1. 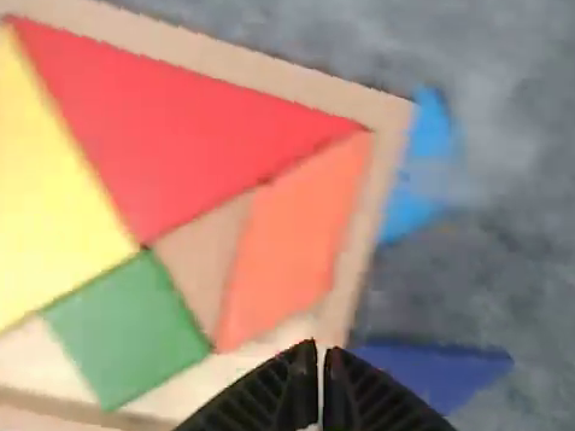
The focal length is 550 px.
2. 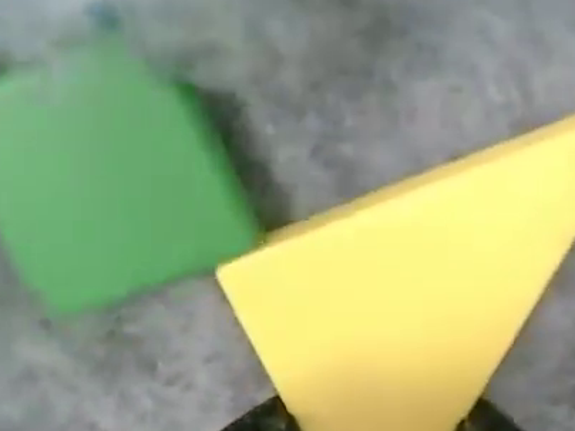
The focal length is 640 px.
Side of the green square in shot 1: left.
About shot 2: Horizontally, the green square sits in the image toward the left.
